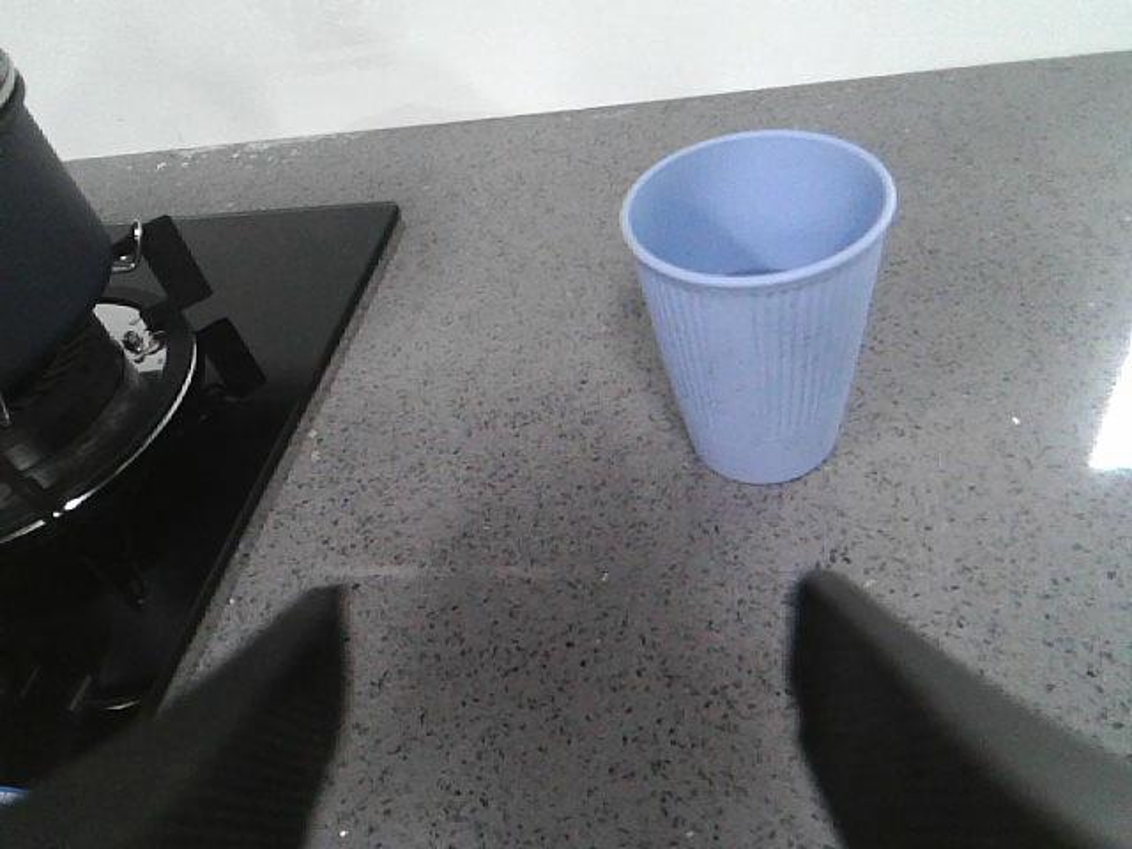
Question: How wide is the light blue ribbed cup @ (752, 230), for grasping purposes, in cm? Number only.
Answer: 7.3

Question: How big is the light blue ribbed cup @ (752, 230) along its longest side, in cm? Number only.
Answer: 11.7

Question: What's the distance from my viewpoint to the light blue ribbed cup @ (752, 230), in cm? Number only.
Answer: 31.5

